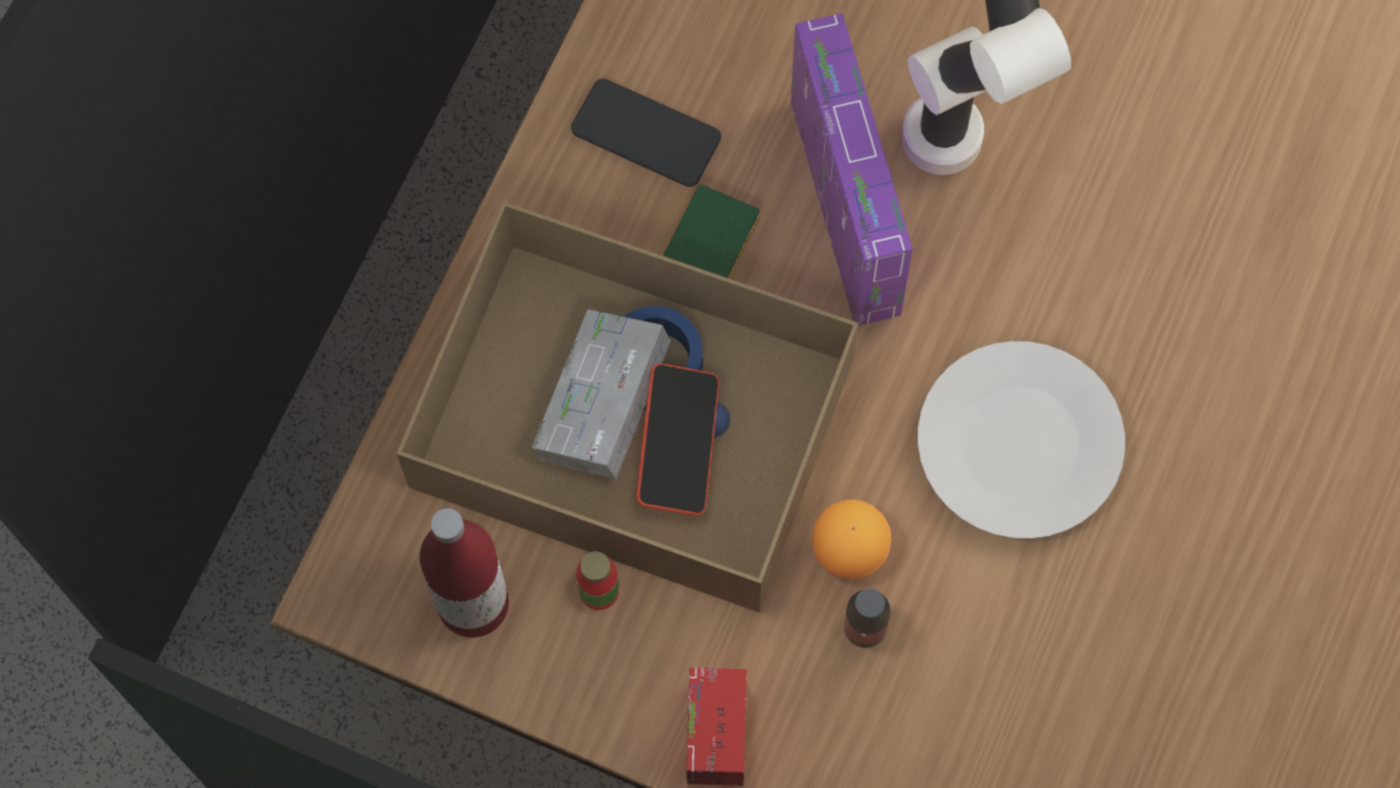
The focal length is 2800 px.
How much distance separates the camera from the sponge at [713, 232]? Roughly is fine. I'd estimate 10 ft.
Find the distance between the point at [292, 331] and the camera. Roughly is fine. Somewhere near 12 ft.
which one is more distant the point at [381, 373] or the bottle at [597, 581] It's the point at [381, 373].
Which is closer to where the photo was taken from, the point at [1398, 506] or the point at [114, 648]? The point at [114, 648], by the look of it.
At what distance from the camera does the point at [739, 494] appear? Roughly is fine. 10 ft or so.
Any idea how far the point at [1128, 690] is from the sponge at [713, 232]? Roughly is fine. About 2 ft.
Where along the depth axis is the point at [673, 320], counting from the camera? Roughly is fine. I'd say 10 ft.
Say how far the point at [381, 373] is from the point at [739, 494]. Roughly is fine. About 3 ft apart.
